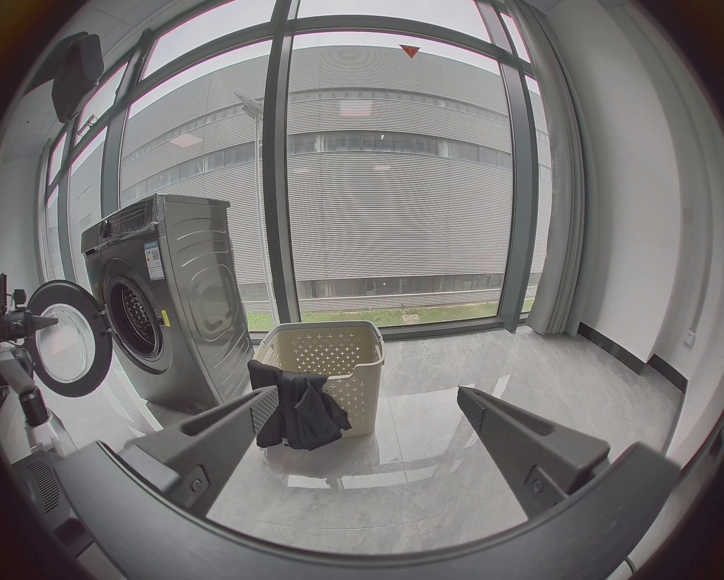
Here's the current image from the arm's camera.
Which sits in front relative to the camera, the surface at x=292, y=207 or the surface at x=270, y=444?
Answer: surface at x=270, y=444
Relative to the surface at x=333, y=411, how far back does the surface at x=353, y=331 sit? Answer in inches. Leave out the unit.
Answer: 9.5
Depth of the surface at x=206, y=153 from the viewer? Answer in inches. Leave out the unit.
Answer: 31.8
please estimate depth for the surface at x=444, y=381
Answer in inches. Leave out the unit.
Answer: 32.9
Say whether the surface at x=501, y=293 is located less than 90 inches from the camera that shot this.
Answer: yes
